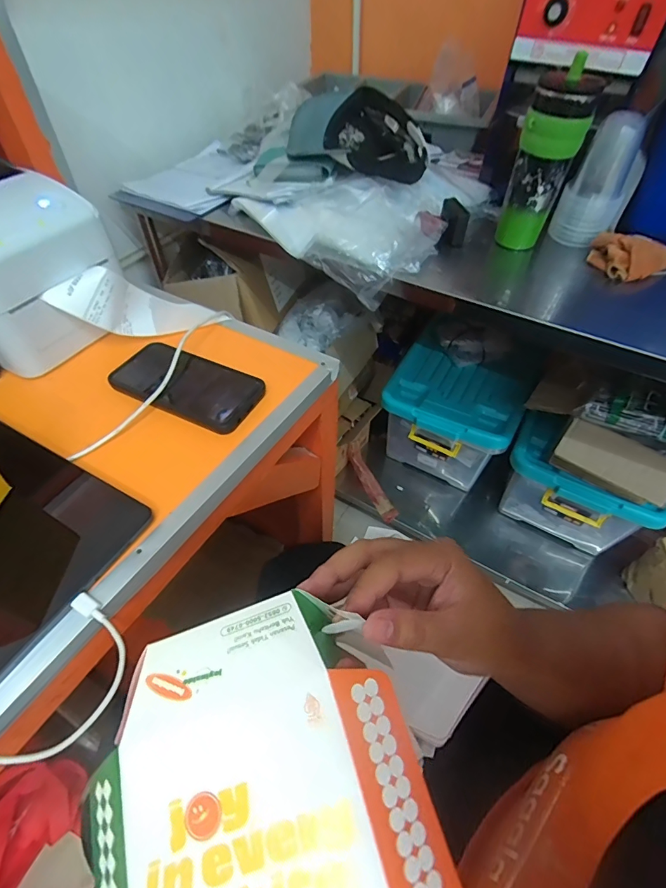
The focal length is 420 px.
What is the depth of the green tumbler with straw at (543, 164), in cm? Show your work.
Edge pixels: (584, 50), (505, 248)
Physical span ~ 31.9 cm
Apparent span = sqrt((584 - 505)**2 + (248 - 50)**2) = 213 px
Distance = focal length * physical span / apparent span = 420 * 31.9 / 213 = 62.9 cm
